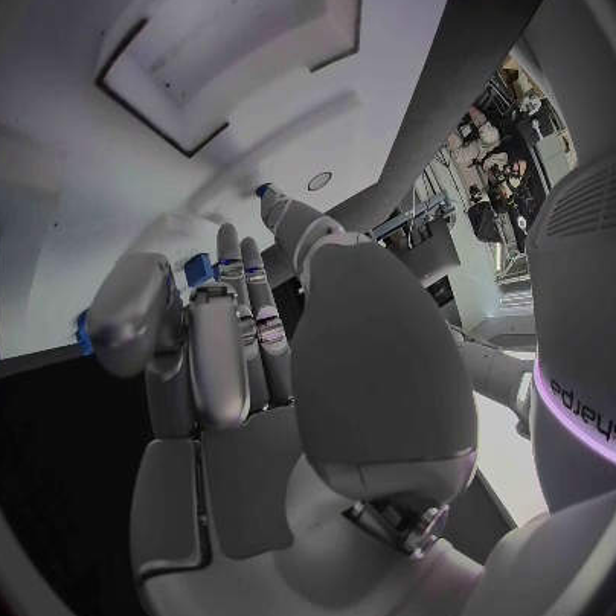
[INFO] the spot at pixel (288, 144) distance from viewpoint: 97 mm
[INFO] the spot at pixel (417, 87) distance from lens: 99 mm
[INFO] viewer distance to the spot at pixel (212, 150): 80 mm
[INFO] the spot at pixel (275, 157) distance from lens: 102 mm
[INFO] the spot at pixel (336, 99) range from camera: 84 mm
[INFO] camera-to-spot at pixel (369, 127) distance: 120 mm
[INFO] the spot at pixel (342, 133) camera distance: 110 mm
